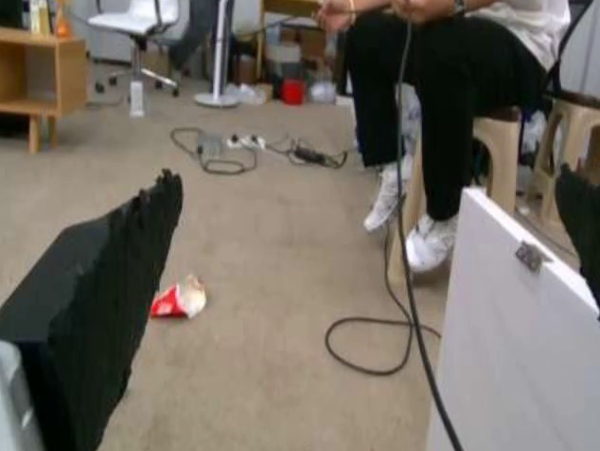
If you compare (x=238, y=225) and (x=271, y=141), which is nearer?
(x=238, y=225)

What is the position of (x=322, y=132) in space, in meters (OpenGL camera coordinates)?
(0.158, 0.480, -3.127)

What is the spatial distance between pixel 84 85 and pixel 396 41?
1.637 m

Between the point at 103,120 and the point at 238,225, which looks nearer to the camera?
the point at 238,225

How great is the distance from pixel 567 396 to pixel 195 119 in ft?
9.359

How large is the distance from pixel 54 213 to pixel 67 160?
55.3 cm

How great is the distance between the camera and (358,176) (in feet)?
7.756

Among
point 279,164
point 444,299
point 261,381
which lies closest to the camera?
point 261,381

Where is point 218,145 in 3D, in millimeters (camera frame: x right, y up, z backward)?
(-429, 322, -2481)

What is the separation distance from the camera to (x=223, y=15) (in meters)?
3.400

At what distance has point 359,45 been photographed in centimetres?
148.2

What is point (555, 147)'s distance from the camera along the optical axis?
2.308m

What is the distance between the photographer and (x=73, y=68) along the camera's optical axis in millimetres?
2214

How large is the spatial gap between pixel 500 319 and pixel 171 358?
0.737 m

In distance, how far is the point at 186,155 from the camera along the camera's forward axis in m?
2.378

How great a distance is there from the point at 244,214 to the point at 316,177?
58.4 centimetres

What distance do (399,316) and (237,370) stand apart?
48.6 centimetres

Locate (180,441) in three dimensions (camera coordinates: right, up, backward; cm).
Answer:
(-21.8, -29.6, -88.5)

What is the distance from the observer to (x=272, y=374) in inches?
41.59

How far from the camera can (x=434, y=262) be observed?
4.329 feet

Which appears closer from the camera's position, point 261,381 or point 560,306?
point 560,306

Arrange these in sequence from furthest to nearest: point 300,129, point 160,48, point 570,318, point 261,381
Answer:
1. point 160,48
2. point 300,129
3. point 261,381
4. point 570,318

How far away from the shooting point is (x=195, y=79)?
4.382m
